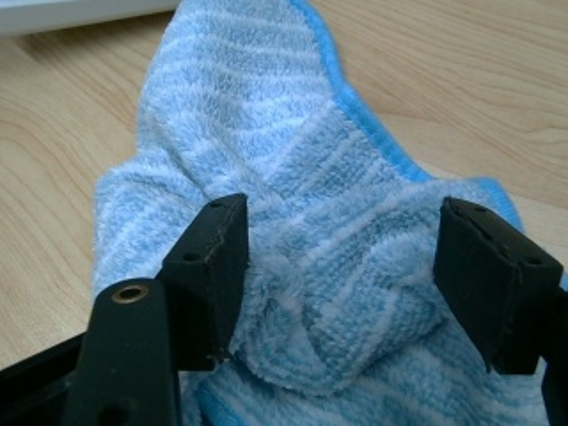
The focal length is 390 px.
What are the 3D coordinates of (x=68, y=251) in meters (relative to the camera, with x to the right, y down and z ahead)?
(-0.087, 0.015, 0.161)

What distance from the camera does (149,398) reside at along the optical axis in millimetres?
48

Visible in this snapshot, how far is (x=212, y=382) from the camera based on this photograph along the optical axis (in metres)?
0.098

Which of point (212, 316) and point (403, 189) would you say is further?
point (403, 189)

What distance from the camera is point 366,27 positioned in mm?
198

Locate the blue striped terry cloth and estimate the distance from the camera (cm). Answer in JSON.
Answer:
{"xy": [291, 134], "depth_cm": 15.1}

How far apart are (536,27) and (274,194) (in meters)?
0.164

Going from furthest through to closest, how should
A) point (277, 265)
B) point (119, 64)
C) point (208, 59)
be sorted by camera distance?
point (119, 64) → point (208, 59) → point (277, 265)

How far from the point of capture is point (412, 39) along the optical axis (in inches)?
7.44

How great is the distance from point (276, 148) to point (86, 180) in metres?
0.091

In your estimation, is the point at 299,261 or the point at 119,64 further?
the point at 119,64

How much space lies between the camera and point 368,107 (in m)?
0.161

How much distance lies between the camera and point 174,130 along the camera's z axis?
5.41 inches

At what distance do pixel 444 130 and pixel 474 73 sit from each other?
0.038 meters

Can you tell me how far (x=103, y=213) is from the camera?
0.118m

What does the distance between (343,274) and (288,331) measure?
0.80 inches

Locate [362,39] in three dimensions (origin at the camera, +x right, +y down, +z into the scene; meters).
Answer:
(0.041, -0.088, 0.194)

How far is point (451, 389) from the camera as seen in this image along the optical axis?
0.285 feet
